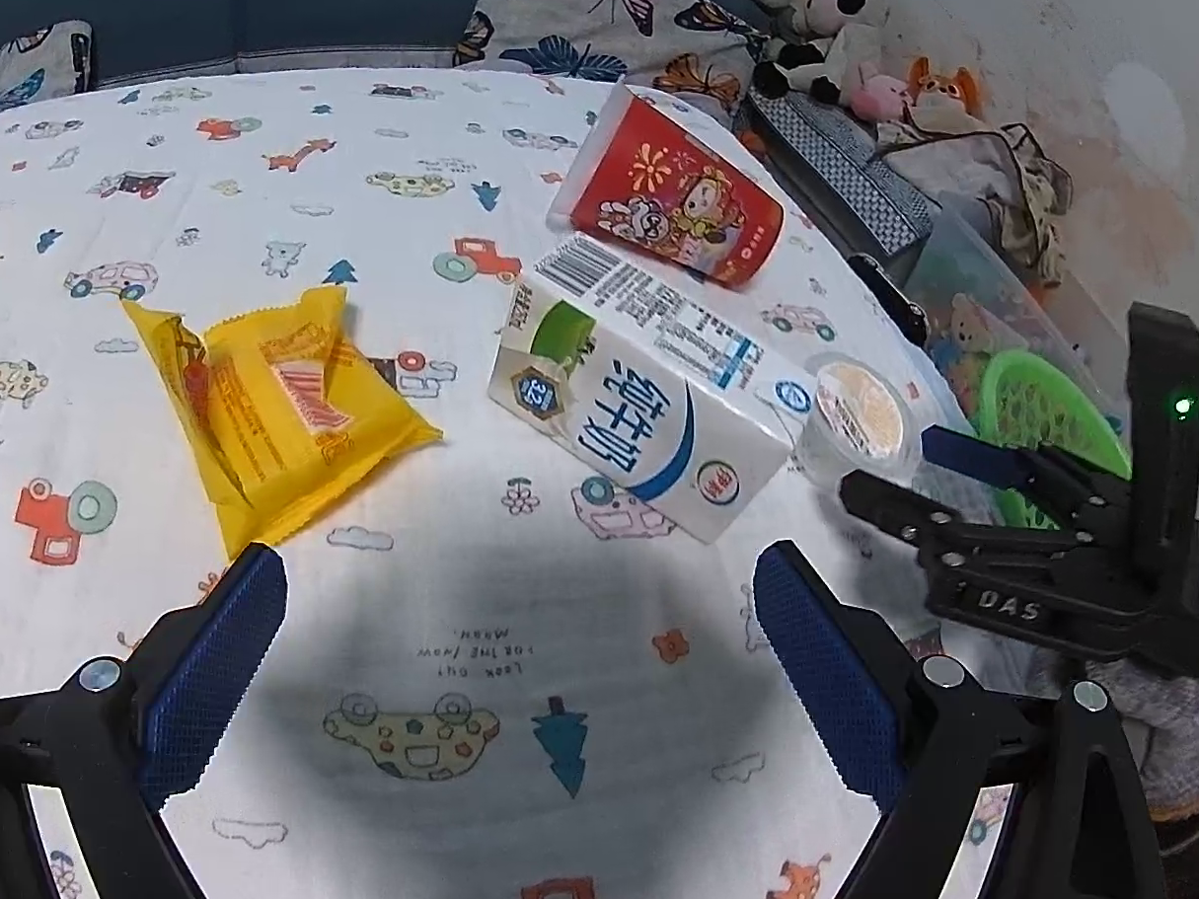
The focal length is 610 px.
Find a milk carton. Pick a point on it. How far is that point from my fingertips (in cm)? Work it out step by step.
Where the fingertips would meet: pixel (514, 539), depth ≈ 13.1 cm
Milk carton: pixel (613, 361), depth ≈ 19.6 cm
Ahead = object depth − fingertip depth = 19.6 − 13.1 = 6.5 cm
Right of the fingertips ≈ 3.2 cm
Down from the fingertips ≈ -4.1 cm
Distance = √(ahead² + right² + down²) = √(6.5² + 3.2² + (-4.1)²) = 8.3 cm
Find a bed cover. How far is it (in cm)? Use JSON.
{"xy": [487, 548], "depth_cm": 20.3}
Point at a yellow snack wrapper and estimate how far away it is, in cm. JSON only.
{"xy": [283, 414], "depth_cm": 18.7}
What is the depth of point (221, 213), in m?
0.293
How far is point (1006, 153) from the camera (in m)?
0.731
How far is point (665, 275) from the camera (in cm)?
32.7
